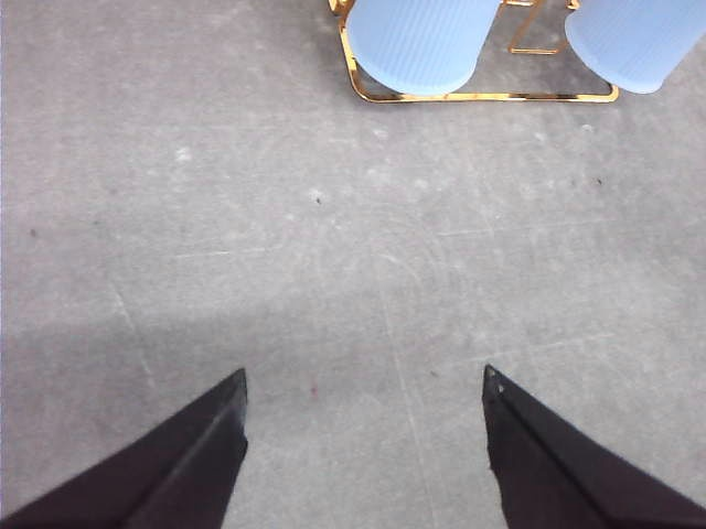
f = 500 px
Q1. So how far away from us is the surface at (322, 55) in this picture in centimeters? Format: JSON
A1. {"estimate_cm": 34.5}

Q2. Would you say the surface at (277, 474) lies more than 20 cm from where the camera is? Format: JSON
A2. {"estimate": true}

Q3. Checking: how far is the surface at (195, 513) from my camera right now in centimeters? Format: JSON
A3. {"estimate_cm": 9.2}

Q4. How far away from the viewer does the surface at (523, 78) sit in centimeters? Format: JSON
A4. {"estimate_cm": 39.5}

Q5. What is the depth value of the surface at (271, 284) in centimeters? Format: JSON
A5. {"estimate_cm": 27.5}

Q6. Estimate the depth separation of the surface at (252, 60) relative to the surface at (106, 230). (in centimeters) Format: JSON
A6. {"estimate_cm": 6.7}

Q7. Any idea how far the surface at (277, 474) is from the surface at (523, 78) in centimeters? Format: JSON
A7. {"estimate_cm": 33.4}

